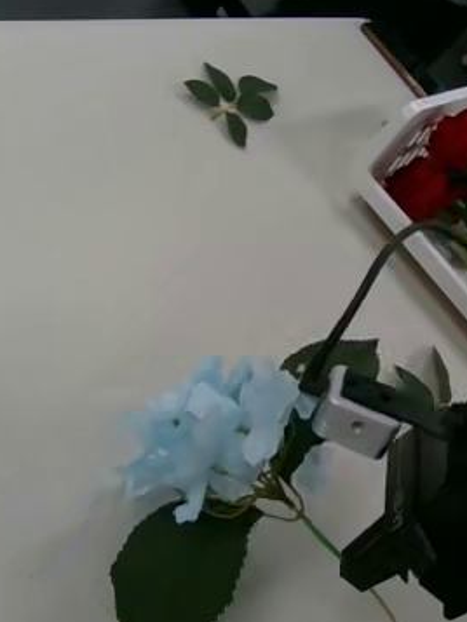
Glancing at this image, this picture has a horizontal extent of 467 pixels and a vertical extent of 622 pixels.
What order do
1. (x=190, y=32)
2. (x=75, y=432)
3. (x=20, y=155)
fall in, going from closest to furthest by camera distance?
1. (x=75, y=432)
2. (x=20, y=155)
3. (x=190, y=32)

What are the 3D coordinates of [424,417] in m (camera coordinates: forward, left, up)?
(0.348, -0.099, -0.056)

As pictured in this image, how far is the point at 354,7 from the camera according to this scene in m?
1.44

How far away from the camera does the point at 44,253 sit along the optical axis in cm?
52.9

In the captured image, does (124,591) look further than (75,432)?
No

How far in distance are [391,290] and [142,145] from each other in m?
0.30

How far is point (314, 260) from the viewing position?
69.3cm

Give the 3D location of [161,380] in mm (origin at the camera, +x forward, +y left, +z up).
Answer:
(515, 53, -53)

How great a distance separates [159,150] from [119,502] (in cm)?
35.8

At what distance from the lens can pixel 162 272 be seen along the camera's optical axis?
0.58 metres

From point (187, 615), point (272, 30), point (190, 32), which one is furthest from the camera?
point (272, 30)

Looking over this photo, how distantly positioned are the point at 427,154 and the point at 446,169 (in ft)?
0.11

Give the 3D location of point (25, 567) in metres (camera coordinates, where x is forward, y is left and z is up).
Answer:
(0.391, 0.119, -0.148)

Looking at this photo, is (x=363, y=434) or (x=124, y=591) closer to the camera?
(x=363, y=434)

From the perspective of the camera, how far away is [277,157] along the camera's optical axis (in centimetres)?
76.5

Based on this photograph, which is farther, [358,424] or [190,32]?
[190,32]

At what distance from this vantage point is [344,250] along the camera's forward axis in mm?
730

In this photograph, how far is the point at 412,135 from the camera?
77.5 cm

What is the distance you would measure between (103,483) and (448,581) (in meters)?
0.23

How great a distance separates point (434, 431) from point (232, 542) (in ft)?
0.47

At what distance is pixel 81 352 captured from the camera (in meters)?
0.49

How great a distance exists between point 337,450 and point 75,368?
0.738 ft

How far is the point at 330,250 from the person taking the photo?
2.352ft
